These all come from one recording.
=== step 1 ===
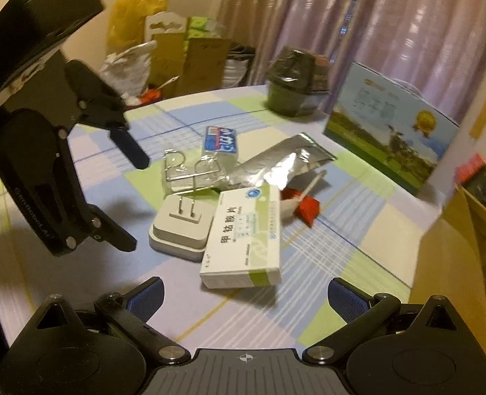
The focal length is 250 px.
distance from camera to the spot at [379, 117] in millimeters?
About 463mm

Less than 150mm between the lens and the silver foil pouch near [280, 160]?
No

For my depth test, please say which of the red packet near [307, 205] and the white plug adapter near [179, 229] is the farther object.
The red packet

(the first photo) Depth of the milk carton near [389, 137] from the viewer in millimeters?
About 466mm

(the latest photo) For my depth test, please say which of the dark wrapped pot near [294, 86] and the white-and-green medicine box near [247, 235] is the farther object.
The dark wrapped pot

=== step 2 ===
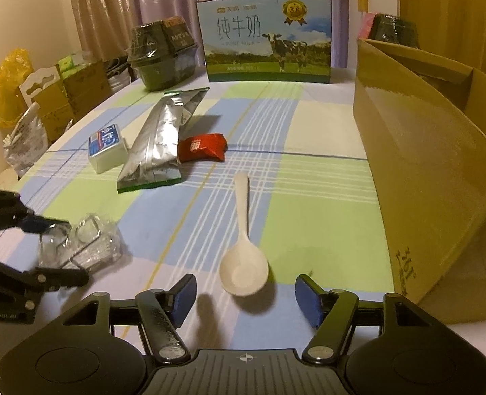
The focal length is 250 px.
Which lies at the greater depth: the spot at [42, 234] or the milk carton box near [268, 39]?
The milk carton box near [268, 39]

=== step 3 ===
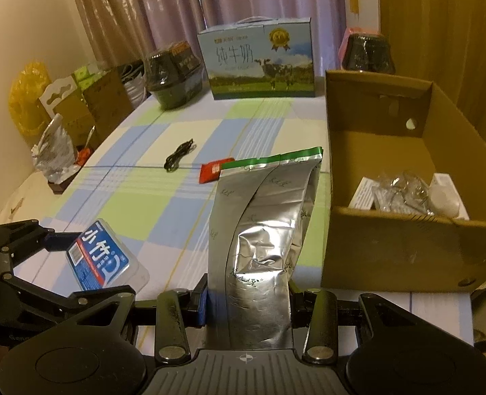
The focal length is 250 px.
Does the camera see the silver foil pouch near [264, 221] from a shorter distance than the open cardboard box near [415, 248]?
Yes

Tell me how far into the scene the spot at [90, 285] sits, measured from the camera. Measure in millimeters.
About 167mm

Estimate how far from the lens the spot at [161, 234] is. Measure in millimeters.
About 357mm

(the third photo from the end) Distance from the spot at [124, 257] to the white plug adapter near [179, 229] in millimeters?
About 63mm

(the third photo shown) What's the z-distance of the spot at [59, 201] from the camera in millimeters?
About 486mm

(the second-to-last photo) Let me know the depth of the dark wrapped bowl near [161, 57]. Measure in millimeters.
About 467mm

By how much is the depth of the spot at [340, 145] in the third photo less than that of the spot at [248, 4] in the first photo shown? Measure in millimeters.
948mm

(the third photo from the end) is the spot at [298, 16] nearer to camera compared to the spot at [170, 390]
No

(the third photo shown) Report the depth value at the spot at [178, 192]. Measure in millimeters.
About 417mm

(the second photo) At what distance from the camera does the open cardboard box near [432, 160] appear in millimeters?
About 107mm

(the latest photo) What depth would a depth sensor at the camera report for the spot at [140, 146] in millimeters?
About 558mm

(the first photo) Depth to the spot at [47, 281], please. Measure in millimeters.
About 178mm

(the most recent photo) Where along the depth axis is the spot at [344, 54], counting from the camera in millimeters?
About 464mm

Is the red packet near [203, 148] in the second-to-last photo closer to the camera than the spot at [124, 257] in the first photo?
No

